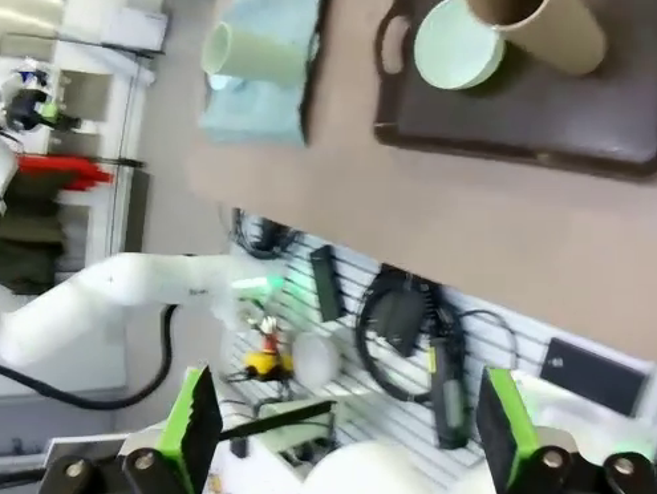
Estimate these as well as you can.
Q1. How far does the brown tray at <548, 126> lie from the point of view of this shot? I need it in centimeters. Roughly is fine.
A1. 47 cm.

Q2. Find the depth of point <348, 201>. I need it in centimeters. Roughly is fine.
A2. 71 cm.

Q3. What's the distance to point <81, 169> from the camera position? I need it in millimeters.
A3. 3639 mm.

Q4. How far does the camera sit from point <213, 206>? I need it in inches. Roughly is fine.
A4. 114 in.

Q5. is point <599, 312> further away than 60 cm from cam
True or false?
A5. False.

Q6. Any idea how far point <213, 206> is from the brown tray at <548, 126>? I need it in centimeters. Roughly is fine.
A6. 262 cm.

